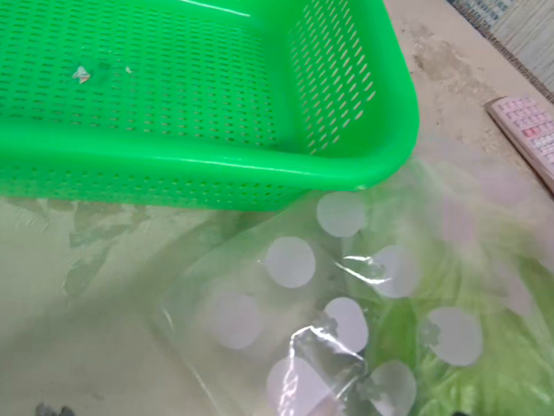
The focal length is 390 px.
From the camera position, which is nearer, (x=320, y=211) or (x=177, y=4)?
(x=320, y=211)

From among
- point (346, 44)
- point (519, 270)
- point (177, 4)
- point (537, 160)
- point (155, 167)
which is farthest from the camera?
point (537, 160)

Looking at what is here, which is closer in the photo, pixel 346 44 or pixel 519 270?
pixel 519 270

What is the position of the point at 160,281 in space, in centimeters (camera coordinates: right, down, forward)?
(-6.9, 4.0, 22.7)

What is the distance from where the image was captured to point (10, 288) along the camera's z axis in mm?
199

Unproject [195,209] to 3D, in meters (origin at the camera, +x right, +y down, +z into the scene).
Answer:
(-0.054, 0.001, 0.254)

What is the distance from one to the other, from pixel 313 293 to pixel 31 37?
259 mm

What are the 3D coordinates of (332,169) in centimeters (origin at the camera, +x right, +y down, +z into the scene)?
(2.5, -1.7, 18.3)

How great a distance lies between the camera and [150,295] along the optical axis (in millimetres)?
221

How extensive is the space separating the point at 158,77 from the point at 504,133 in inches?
13.59

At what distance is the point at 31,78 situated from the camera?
25.6cm

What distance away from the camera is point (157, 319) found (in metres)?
0.22

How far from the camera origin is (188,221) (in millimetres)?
250

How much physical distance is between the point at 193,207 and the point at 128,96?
0.10 meters

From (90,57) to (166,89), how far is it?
2.28 inches

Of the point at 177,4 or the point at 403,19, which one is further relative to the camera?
the point at 403,19

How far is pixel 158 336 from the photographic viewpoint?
0.21 m

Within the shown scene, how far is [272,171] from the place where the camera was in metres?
0.17

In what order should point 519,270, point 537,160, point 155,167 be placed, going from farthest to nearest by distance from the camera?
point 537,160, point 519,270, point 155,167

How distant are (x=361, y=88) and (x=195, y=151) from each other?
134mm

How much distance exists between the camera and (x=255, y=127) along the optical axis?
0.31 m

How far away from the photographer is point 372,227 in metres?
0.21

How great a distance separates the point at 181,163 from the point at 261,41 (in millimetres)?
237
